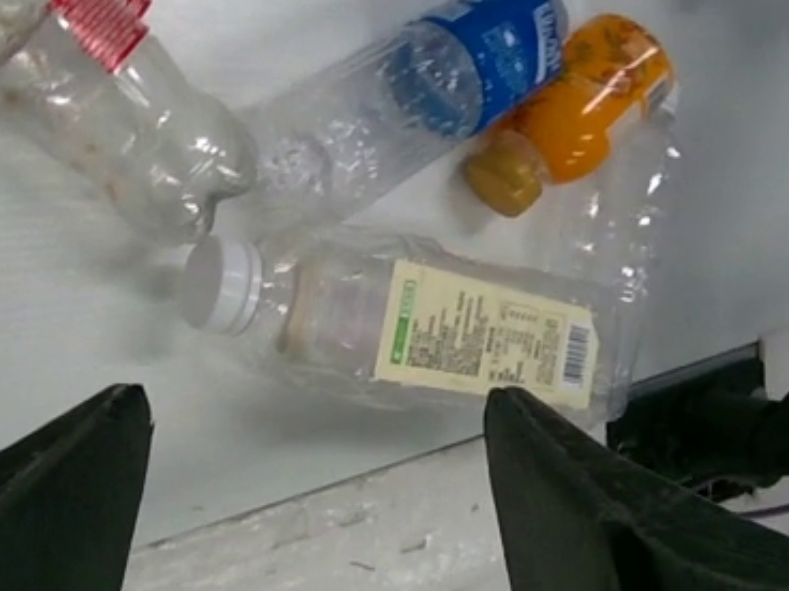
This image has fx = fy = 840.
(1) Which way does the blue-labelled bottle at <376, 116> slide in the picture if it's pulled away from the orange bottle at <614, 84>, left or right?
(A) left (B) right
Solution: A
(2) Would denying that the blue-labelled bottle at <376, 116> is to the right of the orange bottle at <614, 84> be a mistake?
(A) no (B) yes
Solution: A
